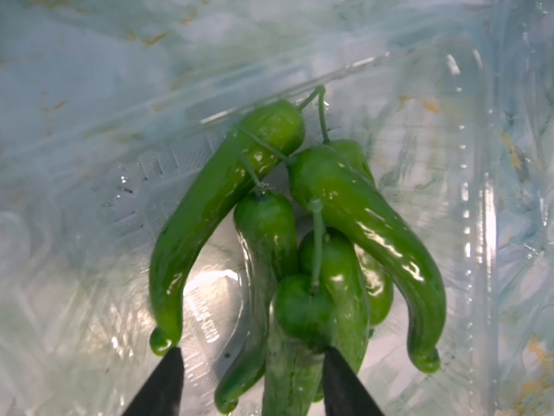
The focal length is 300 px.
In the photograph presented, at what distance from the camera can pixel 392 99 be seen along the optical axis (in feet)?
0.47

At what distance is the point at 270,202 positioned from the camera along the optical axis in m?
0.11

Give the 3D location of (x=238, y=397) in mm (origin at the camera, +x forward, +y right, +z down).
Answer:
(145, -19, 83)

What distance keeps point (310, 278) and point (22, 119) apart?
4.20 inches

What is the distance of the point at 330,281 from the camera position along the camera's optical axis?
10.9 centimetres

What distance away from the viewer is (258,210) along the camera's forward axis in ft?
0.35

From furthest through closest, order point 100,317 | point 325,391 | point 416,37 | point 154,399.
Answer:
point 416,37
point 100,317
point 325,391
point 154,399

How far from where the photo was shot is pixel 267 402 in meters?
0.12

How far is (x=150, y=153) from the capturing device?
10.6 centimetres

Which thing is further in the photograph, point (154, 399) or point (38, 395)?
point (38, 395)

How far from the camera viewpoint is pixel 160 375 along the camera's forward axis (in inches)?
3.09

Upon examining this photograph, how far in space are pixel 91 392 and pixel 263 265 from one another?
3.55 inches

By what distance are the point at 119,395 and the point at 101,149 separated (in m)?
0.10

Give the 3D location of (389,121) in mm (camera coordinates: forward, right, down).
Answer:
(148, 52, -39)

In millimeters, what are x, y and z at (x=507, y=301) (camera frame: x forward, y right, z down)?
(233, 159, 60)

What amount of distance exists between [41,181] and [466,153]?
0.656 ft

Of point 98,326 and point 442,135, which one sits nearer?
point 98,326

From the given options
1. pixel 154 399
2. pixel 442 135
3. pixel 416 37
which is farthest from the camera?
pixel 442 135

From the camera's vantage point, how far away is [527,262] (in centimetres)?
22.9

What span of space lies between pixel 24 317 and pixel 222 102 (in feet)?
0.34

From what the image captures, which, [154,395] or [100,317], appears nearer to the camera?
[154,395]

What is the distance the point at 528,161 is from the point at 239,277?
0.19 m

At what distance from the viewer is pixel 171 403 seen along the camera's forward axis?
82mm
